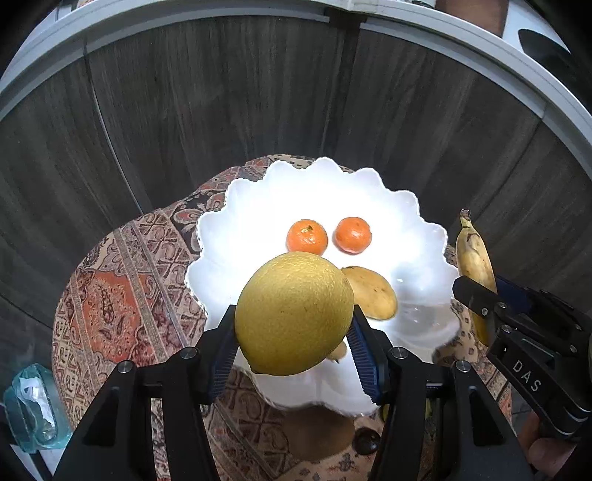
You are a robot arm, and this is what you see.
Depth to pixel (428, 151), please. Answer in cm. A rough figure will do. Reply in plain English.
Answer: 32 cm, roughly.
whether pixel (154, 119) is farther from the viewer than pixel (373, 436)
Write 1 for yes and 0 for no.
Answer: 1
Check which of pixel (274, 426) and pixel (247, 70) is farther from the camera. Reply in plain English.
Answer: Pixel (247, 70), I'd say.
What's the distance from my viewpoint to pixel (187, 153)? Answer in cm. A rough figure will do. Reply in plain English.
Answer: The camera is 33 cm from pixel (187, 153).
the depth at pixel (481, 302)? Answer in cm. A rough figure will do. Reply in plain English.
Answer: It's roughly 11 cm from the lens.
